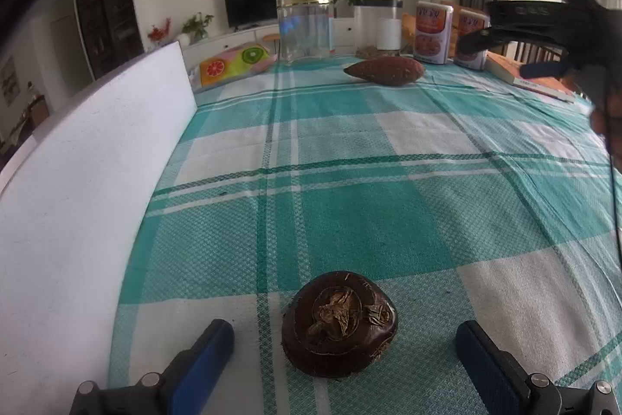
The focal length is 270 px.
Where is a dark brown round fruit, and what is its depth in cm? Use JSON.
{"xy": [340, 322], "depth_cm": 9.2}
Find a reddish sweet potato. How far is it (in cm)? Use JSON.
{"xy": [395, 72], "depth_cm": 26.7}
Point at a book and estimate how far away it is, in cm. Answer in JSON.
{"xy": [501, 66], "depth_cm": 35.0}
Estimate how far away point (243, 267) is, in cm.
13.2
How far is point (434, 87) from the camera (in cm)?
28.9
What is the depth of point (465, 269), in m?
0.129
